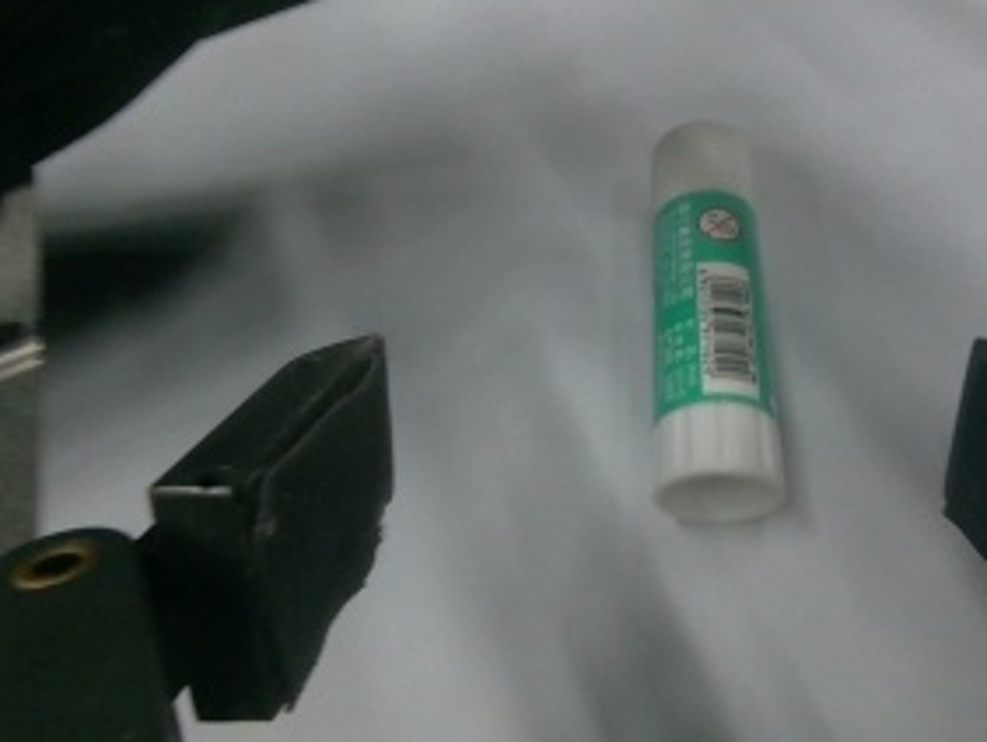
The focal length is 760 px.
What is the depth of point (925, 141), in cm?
21.3
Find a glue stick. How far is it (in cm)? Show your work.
Position in the image: (722, 474)
Endpoints: (655, 328), (763, 317)
Apparent size = √((763 − 655)² + (328 − 317)²) = 109 px
Actual size ≈ 2.2 cm
Distance = focal length × actual size ÷ apparent size = 760 × 2.2 ÷ 109 = 15.3 cm
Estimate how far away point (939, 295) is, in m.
0.18
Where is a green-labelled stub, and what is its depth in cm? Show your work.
Position in the image: (712, 362)
Endpoints: (656, 306), (761, 306)
Apparent size = 761 − 656 = 105 px
Actual size ≈ 2.2 cm
Distance = focal length × actual size ÷ apparent size = 760 × 2.2 ÷ 105 = 15.9 cm
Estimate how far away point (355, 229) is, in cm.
21.9
